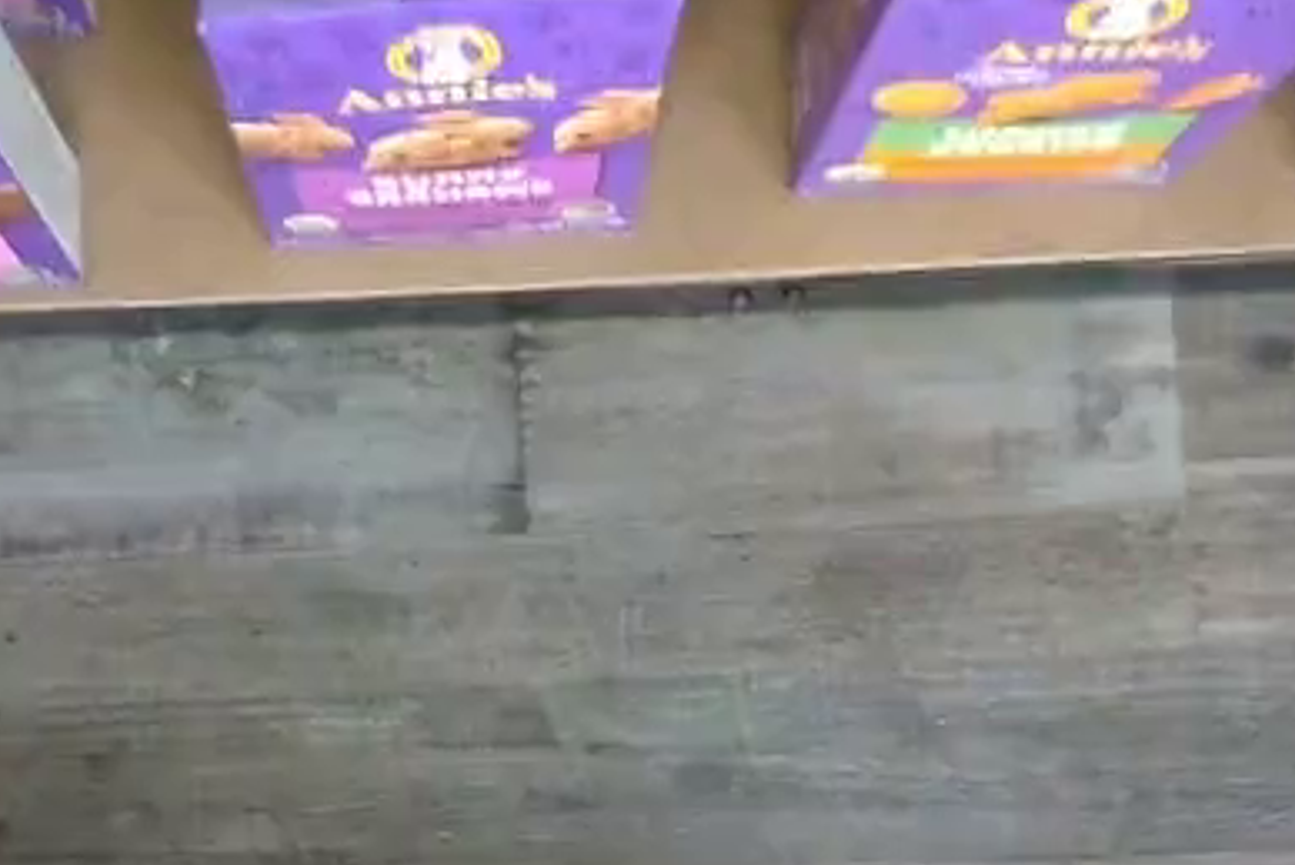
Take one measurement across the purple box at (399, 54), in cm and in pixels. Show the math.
True span ≈ 13.6 cm
Endpoints: (211, 60), (669, 47)
Span in pixels = √((669 − 211)² + (60 − 47)²) = 458 px
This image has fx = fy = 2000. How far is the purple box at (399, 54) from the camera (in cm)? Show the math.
Depth = focal length × true span / span in pixels = 2000 × 13.6 / 458 = 59.4 cm
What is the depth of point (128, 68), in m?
0.776
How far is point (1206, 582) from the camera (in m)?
0.807
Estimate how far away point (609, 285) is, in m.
0.770
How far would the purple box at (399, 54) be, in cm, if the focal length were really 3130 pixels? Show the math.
Depth = focal length × true span / span in pixels = 3130 × 13.6 / 458 = 92.9 cm
